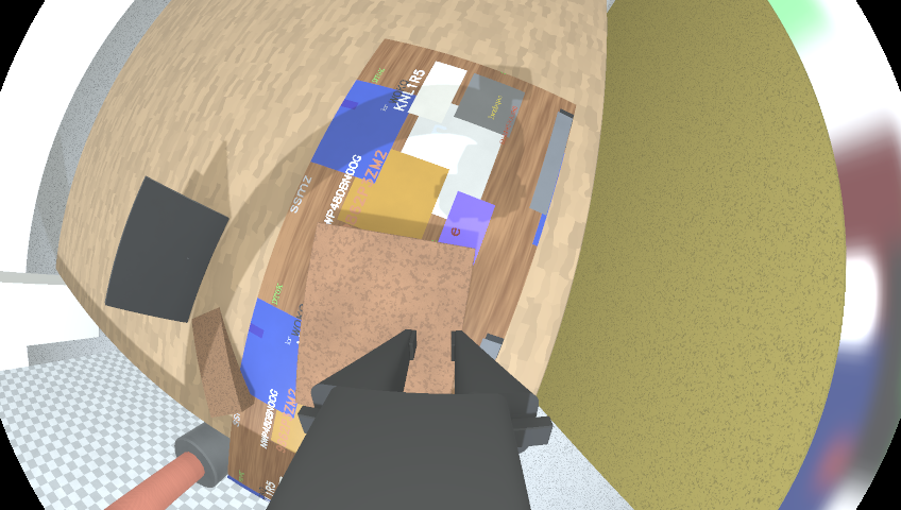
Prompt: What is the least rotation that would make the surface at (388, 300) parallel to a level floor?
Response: 0 degrees.

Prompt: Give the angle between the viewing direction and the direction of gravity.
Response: 6 degrees.

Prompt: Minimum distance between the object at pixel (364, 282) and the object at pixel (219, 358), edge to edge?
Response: 3.2 inches.

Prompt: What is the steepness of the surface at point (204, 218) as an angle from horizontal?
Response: 66 degrees.

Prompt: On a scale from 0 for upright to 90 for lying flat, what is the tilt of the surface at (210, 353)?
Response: 77 degrees.

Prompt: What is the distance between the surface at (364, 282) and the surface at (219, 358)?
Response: 8.7 inches.

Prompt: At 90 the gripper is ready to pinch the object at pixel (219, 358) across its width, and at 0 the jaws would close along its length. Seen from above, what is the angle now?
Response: 69 degrees.

